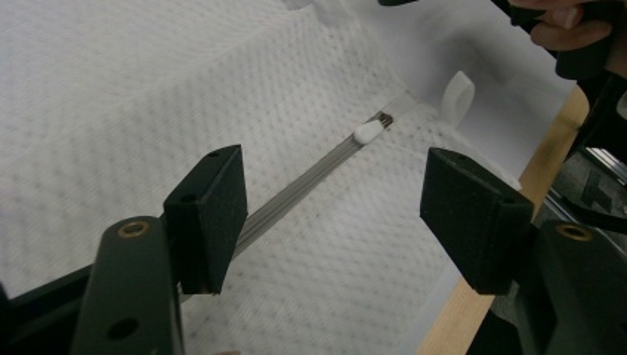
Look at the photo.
Is the spot at x=413, y=283 farther from the camera than the spot at x=522, y=170, or is it the other way around? the spot at x=522, y=170
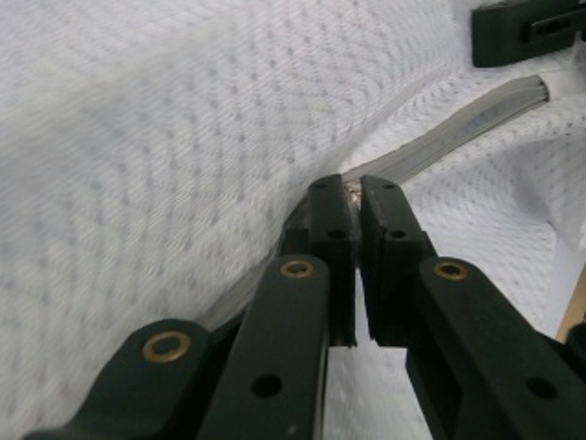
Is the spot at x=182, y=83 farther from the camera than the spot at x=55, y=294, or is it the other way around? the spot at x=182, y=83
